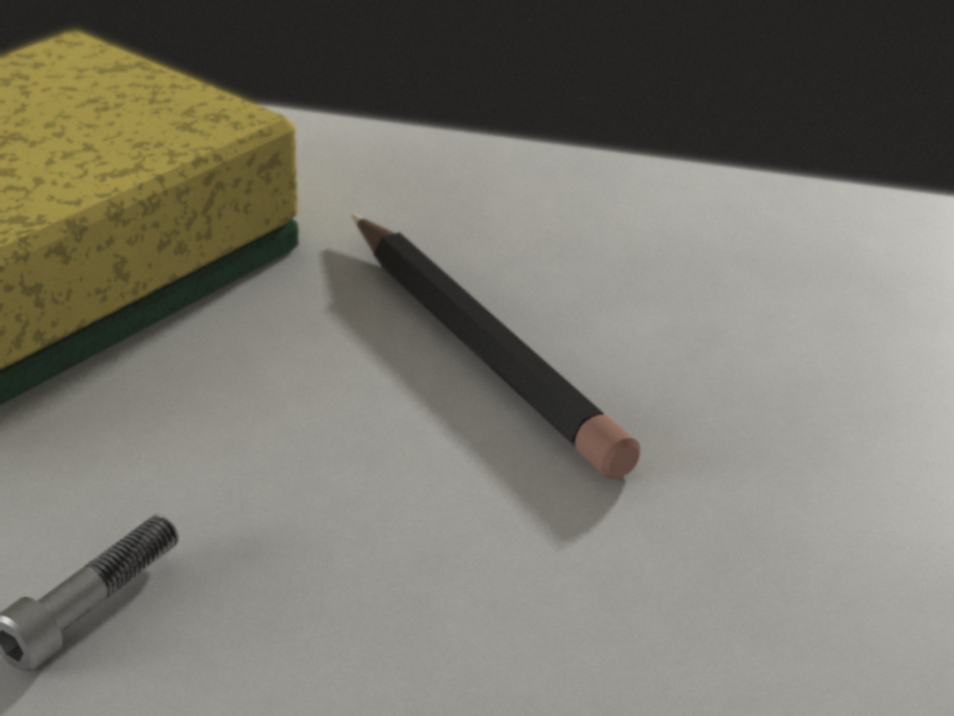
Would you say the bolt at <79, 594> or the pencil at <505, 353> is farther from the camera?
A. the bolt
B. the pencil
B
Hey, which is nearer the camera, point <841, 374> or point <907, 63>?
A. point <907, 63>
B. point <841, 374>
B
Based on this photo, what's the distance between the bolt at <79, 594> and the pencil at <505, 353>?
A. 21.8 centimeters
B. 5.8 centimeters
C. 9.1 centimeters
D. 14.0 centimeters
C
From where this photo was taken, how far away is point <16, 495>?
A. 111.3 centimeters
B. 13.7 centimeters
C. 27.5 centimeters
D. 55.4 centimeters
C
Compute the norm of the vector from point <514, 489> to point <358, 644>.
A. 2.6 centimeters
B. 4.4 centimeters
B
